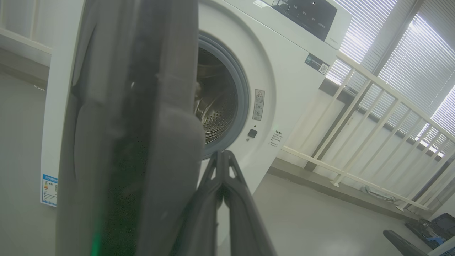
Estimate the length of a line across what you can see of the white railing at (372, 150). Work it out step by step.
True size ≈ 86.5 cm
Opposite edges: (353, 180), (407, 98)
Apparent size = √((407 − 353)² + (180 − 98)²) = 98 px
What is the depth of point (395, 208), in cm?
186.6
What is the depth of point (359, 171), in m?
1.72
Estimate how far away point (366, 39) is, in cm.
134.0
